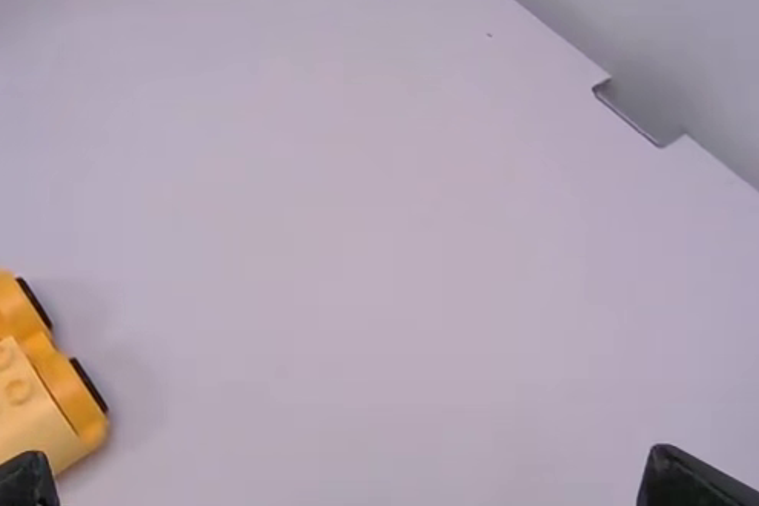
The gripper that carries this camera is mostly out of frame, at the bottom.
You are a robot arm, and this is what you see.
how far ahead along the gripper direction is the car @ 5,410 Around 95 mm
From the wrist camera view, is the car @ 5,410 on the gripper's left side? Yes
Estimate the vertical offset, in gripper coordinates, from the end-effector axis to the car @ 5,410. Down: 65 mm
